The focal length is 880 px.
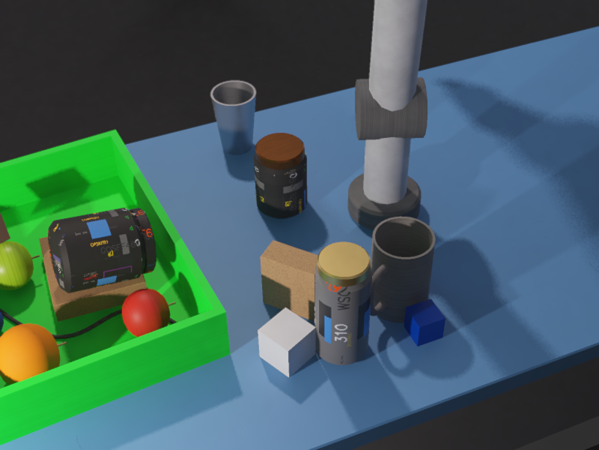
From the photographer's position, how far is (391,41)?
101.7 cm

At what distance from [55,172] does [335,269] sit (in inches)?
20.02

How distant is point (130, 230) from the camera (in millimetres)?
1054

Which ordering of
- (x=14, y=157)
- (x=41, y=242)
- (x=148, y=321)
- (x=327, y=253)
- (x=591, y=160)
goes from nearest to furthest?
(x=327, y=253)
(x=148, y=321)
(x=41, y=242)
(x=591, y=160)
(x=14, y=157)

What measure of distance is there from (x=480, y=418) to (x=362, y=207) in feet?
2.91

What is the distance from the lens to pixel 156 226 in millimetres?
1172

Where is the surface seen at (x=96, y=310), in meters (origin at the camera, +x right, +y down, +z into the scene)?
(-0.254, 0.107, 1.109)

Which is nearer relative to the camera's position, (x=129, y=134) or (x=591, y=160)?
(x=591, y=160)

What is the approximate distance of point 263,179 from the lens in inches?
47.09

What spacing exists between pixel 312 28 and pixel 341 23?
0.356ft

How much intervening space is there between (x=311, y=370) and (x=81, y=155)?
0.48 m

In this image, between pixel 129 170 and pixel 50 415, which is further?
pixel 129 170

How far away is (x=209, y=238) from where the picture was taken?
47.72 inches

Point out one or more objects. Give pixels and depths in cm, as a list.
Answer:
- cube [287, 342]: 101.1 cm
- box [289, 279]: 106.8 cm

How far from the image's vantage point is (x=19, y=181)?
124.1cm

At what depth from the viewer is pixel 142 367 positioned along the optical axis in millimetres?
1002

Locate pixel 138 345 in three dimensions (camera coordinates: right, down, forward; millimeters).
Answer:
(-177, 133, 976)

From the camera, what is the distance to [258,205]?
48.90 inches
